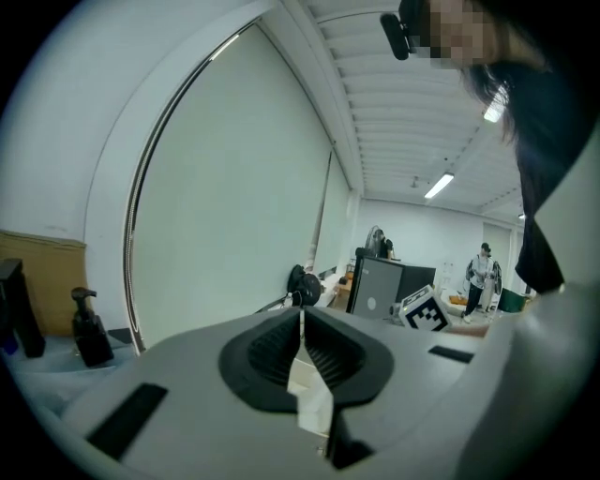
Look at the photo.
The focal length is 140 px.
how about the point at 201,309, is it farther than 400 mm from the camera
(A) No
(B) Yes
B
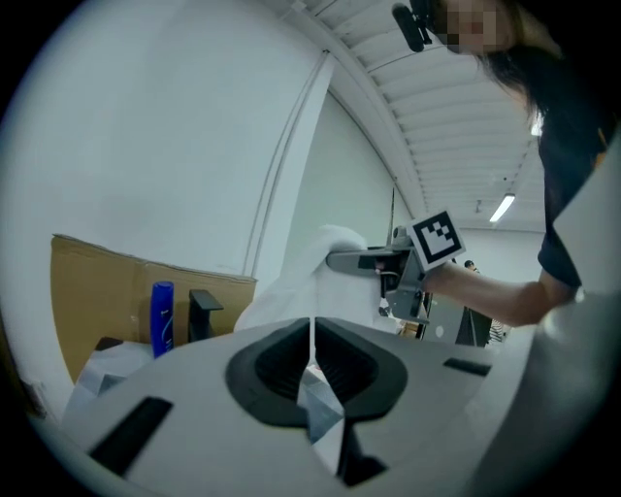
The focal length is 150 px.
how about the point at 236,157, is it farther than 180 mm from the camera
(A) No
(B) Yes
B
